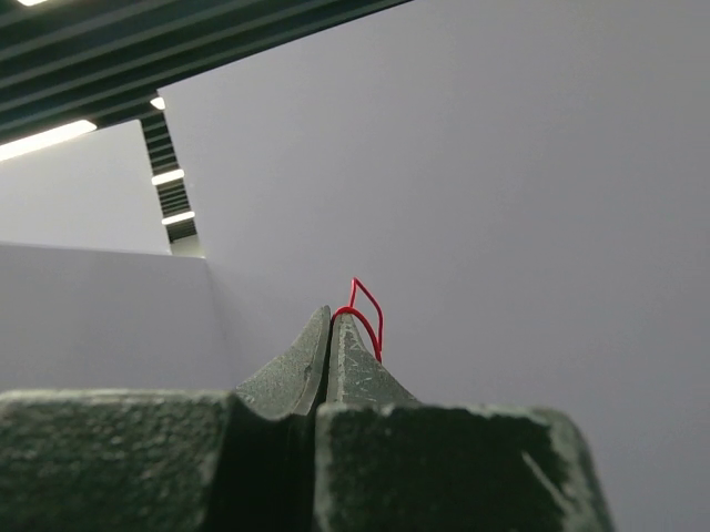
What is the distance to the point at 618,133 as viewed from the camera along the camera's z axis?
2.121 feet

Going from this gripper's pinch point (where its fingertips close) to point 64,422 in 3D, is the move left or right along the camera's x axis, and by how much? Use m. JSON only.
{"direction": "left", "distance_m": 0.016}

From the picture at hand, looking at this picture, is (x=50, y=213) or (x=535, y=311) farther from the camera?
(x=50, y=213)

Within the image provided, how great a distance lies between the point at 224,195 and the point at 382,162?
10.90 inches

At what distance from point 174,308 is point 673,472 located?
2.671 ft

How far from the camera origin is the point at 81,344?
0.491 m

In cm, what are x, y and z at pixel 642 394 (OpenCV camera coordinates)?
(45.0, 19.5, 66.8)

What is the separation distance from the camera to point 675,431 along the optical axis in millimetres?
664

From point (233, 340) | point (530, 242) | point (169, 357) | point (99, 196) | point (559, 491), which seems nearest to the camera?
point (559, 491)

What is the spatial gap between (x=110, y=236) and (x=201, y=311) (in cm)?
26.6

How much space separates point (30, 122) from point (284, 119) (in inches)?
82.26

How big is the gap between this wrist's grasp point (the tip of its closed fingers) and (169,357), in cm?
56.2

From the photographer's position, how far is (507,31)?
656 mm

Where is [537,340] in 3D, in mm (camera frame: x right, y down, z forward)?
(292, 114, 687)

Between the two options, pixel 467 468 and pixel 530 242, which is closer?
pixel 467 468

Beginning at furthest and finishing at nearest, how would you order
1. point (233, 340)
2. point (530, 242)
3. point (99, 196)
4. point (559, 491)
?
point (99, 196), point (233, 340), point (530, 242), point (559, 491)

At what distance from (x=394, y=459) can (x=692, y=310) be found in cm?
80.4

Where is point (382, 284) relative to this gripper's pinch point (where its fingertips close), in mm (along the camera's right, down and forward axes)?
(53, 8, 568)

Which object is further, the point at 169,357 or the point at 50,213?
the point at 50,213

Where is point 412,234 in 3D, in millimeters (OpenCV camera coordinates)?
(95, -56, 703)

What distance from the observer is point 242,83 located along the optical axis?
2.382 ft

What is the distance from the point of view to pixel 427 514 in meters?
0.029

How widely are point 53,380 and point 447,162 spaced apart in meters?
0.592

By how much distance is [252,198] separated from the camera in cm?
74.1

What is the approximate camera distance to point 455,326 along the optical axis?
0.705m

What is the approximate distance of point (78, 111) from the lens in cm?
214.9

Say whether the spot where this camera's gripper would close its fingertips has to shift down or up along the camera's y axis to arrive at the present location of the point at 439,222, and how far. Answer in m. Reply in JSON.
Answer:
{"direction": "up", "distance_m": 0.092}
